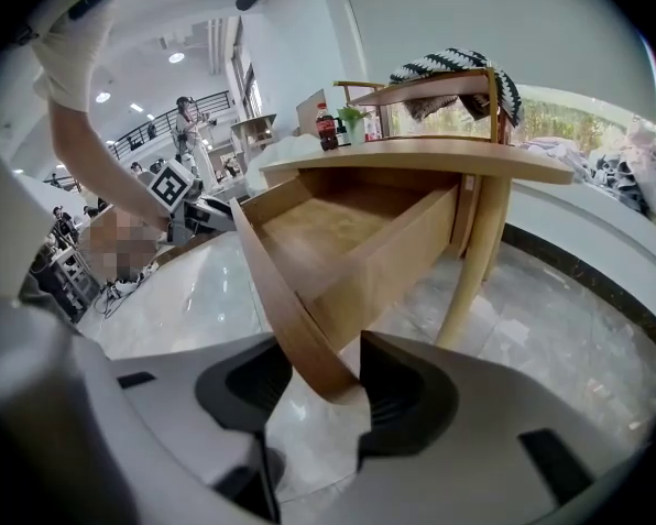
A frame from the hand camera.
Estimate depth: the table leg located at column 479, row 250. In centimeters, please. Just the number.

18.1

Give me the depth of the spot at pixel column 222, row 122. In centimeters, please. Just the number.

432.6

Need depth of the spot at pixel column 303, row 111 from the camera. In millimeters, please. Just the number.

1400

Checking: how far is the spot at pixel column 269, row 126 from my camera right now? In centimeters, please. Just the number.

168.7

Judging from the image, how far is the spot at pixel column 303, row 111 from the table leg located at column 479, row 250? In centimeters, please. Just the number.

207.9

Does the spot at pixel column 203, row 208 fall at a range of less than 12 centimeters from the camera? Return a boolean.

False

